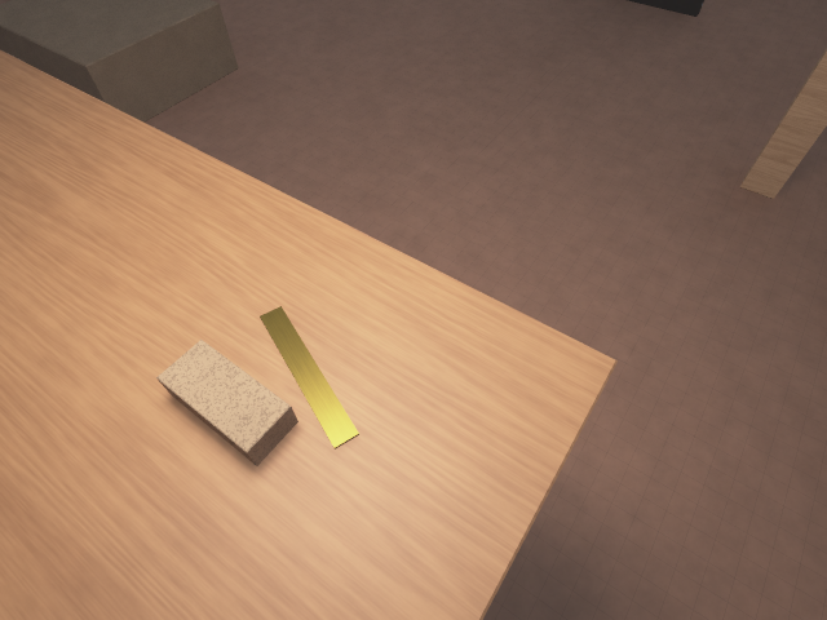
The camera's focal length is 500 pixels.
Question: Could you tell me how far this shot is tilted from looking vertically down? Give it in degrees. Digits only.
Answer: 37

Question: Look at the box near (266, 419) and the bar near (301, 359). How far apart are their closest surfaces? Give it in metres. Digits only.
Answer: 0.014

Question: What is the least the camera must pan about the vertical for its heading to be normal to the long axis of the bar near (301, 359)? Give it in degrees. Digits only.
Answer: 57

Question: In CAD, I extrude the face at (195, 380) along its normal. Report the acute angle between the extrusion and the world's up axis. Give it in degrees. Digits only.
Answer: 0

